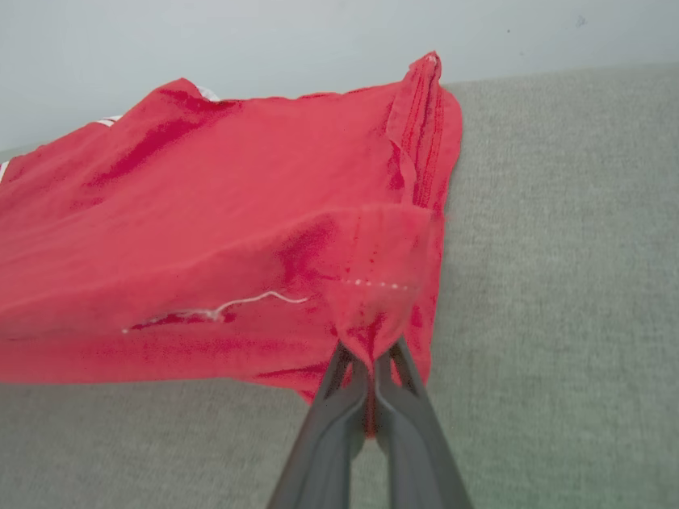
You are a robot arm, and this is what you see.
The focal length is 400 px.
Give me the depth of the spot at pixel (500, 490). Round it. ~13 centimetres.
Depth reading at the spot at pixel (74, 210)? Round it. ~29 centimetres.
What's the camera's distance to the spot at pixel (467, 19)? Round it. ~41 centimetres.
Determine whether the spot at pixel (56, 494) is positioned at a distance of less than 33 centimetres from the camera. (yes/no) Yes.
Give the depth of the spot at pixel (113, 390) relative to the camera. Round it. ~20 centimetres.
The spot at pixel (547, 359) from the spot at pixel (673, 507), distance? Round it. ~6 centimetres.
Can you estimate how far the spot at pixel (56, 494) is from the spot at pixel (467, 19)? Round it. ~50 centimetres.
The spot at pixel (673, 507) and the spot at pixel (547, 359): which one is nearer to the camera? The spot at pixel (673, 507).
